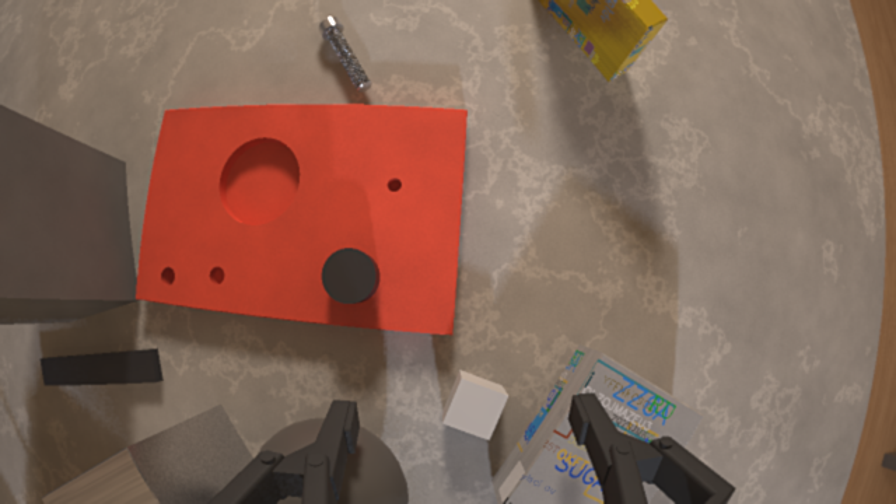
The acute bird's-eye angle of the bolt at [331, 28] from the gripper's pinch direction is 62 deg.
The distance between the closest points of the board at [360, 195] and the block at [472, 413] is 0.7 inches.
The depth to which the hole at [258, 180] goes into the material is 0.3 inches.
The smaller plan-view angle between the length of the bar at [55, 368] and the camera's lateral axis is 9 deg.
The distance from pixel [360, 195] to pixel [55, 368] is 8.7 inches.
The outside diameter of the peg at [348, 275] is 0.9 inches.
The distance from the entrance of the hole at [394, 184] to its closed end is 0.2 inches.
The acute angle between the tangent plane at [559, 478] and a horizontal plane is 0 deg.
